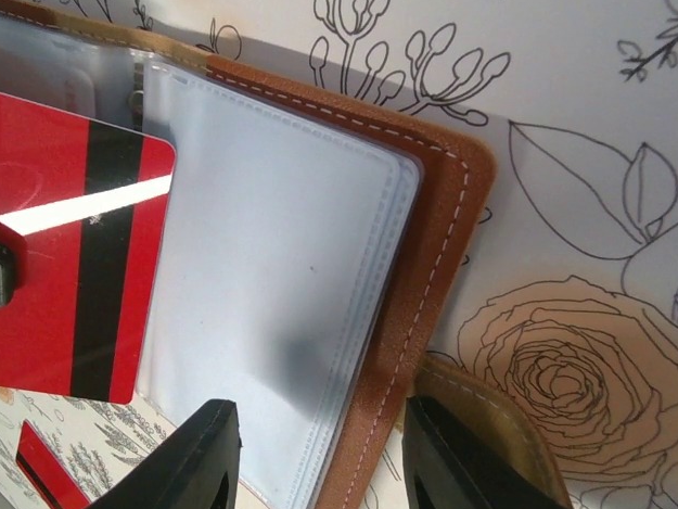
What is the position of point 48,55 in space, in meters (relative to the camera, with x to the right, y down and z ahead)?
(-0.063, -0.043, 0.098)

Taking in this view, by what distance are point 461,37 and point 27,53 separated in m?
0.09

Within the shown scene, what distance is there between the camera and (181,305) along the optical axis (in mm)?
111

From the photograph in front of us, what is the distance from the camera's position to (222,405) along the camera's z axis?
8.7 cm

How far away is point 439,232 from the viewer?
7.8 cm

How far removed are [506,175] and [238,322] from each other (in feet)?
0.20

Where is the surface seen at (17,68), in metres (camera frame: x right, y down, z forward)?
(-0.072, -0.042, 0.101)

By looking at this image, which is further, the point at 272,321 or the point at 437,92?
the point at 272,321

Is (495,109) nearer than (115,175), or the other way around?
(495,109)

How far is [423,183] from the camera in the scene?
0.08 m

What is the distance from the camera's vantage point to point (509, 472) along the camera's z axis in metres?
0.06

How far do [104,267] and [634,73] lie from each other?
0.11 m

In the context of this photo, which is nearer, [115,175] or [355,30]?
[355,30]

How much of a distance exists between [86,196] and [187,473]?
6.8cm

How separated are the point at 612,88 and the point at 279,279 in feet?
0.20

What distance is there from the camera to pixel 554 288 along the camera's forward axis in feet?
0.25

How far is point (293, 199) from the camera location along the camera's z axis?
8.4cm

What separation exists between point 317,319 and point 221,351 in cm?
3.1

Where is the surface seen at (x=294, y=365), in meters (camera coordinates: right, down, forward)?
(-0.009, 0.023, 0.096)

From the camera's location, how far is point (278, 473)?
0.11m

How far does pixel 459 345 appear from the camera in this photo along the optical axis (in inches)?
3.45
